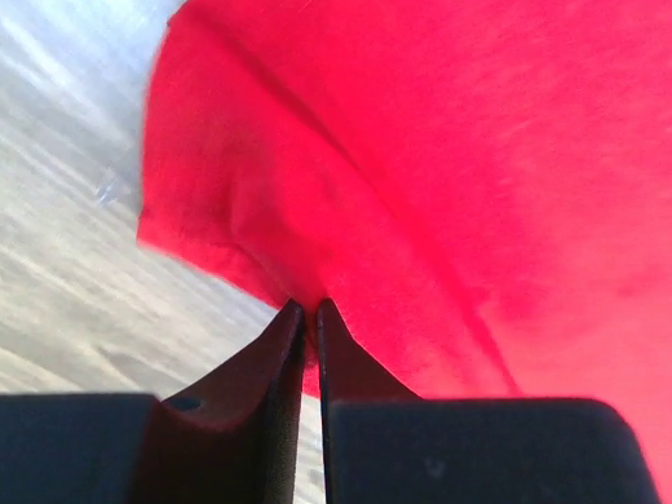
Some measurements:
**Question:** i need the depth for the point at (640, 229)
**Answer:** roughly 7.0 in

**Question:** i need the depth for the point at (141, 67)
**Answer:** roughly 5.1 in

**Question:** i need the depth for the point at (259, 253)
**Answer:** roughly 6.5 in

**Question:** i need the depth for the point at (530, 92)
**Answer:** roughly 5.7 in

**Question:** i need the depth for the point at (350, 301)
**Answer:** roughly 7.2 in

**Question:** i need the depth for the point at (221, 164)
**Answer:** roughly 5.8 in

